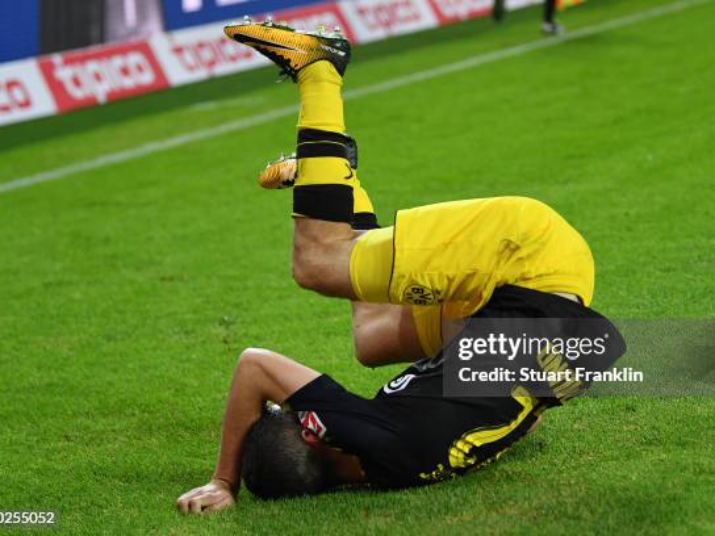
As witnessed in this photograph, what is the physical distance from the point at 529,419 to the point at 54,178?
7835 millimetres

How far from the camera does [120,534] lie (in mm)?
4758

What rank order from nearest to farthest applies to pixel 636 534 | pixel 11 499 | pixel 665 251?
pixel 636 534 < pixel 11 499 < pixel 665 251

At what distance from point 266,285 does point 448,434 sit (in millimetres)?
3509

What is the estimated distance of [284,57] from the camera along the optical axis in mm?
5253

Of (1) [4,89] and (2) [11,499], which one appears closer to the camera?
(2) [11,499]

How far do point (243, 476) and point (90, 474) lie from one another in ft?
2.54

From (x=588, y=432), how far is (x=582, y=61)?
31.2ft

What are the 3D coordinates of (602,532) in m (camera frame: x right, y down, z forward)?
(0.78, 0.85, 4.29)

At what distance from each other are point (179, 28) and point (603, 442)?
37.6 ft

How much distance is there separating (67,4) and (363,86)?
335 cm

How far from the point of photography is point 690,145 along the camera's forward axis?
33.8 ft

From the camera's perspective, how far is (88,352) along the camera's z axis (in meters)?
7.18

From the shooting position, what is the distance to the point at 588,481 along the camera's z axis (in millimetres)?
4766

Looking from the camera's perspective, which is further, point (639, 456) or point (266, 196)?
point (266, 196)

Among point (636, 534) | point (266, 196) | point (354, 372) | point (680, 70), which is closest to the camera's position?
point (636, 534)

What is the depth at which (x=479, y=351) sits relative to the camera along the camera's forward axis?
16.0 ft

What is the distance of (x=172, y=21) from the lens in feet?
51.1

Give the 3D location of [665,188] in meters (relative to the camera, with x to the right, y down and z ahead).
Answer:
(2.13, -0.55, 9.26)

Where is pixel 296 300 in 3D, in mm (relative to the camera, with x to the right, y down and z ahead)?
(-356, 187, 7828)

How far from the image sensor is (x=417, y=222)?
4904 mm

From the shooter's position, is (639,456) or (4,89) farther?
(4,89)

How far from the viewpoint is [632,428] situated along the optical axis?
209 inches
